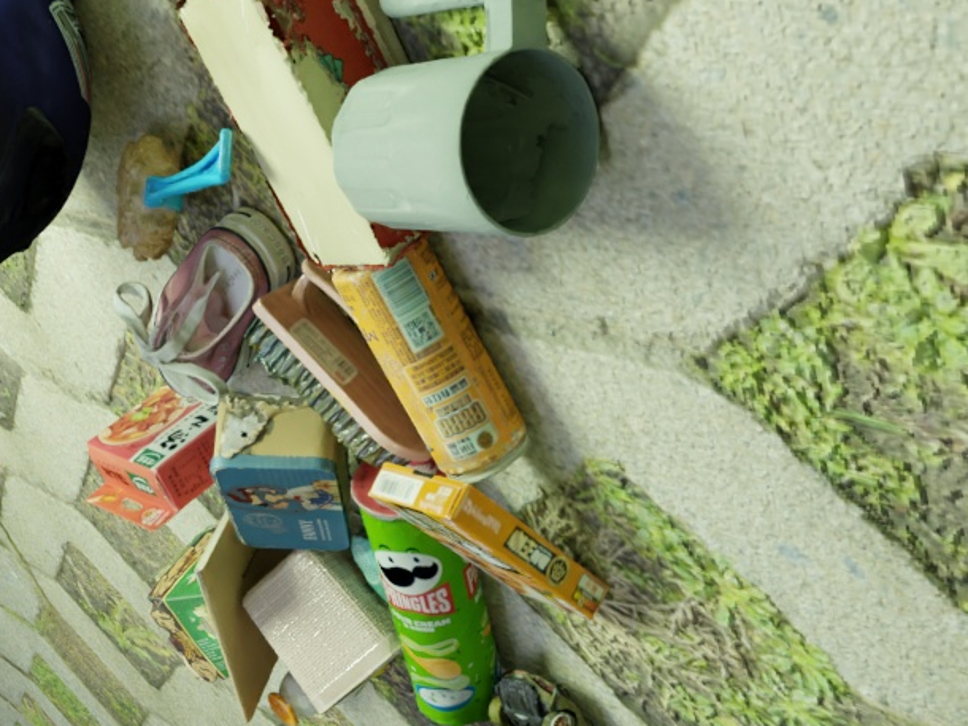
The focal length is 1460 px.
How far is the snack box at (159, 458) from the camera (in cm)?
116.8
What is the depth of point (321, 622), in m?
1.099
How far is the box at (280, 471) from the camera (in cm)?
103.3
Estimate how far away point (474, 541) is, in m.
0.880
